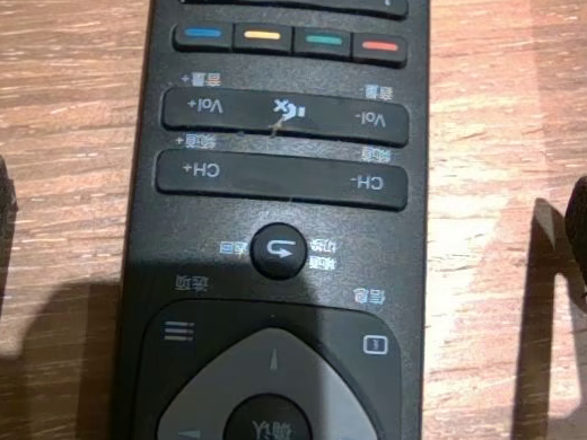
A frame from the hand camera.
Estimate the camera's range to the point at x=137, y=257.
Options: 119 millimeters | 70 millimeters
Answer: 119 millimeters
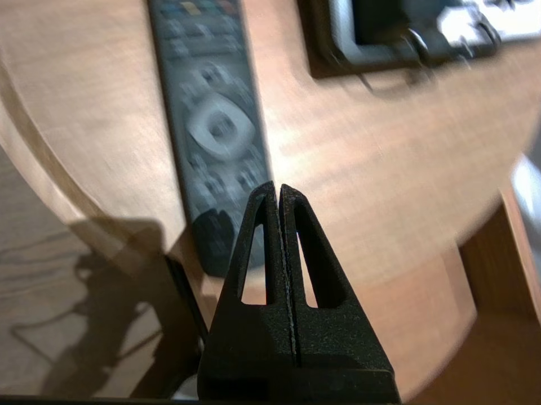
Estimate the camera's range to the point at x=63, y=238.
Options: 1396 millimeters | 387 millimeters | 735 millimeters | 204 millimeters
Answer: 735 millimeters
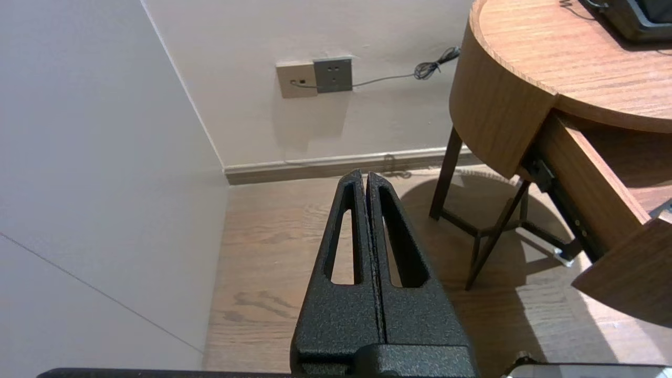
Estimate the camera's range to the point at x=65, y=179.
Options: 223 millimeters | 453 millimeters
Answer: 453 millimeters
